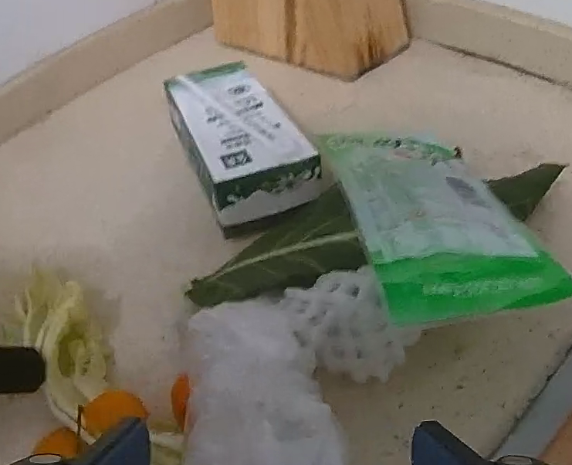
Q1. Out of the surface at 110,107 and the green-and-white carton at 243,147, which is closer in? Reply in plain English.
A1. It looks like the green-and-white carton at 243,147 is nearer.

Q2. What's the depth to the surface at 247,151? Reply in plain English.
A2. It's about 286 mm away.

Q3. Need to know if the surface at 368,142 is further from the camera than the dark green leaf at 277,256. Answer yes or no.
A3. Yes.

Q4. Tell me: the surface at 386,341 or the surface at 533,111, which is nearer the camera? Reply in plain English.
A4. The surface at 386,341 sits closer.

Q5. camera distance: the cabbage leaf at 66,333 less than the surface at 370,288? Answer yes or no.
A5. No.

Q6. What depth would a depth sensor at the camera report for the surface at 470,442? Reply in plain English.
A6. About 196 mm from the camera.

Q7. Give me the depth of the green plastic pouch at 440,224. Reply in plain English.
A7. Around 209 mm.

